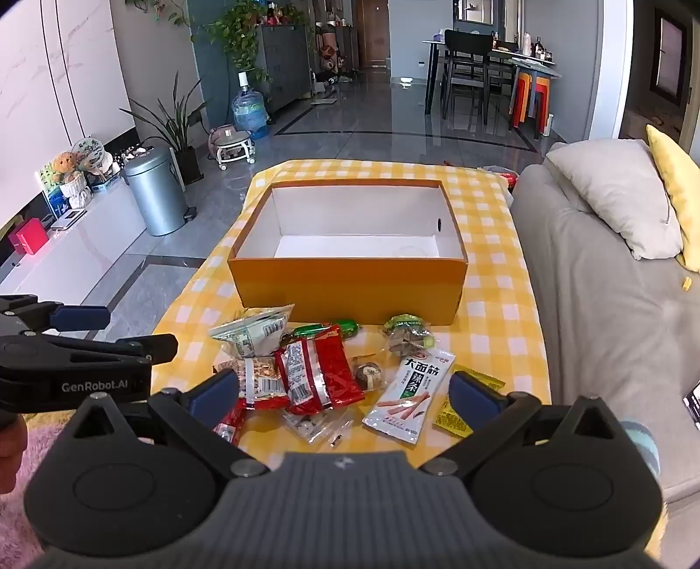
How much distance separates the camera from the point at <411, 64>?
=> 390 cm
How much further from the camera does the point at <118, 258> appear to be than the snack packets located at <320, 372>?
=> 100 cm
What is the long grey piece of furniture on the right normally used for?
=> Sitting or lounging
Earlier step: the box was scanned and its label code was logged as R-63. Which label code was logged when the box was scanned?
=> R-63
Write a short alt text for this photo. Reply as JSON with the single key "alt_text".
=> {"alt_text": "A gripper facing an open box and a pile of packaged snacks in a home"}
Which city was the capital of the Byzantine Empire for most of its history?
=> Constantinople was the capital of the Byzantine Empire for most of its history.
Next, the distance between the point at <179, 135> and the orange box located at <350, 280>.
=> 193 cm
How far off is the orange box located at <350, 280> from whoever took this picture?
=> 40 cm
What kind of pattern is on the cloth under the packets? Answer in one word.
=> Checkered
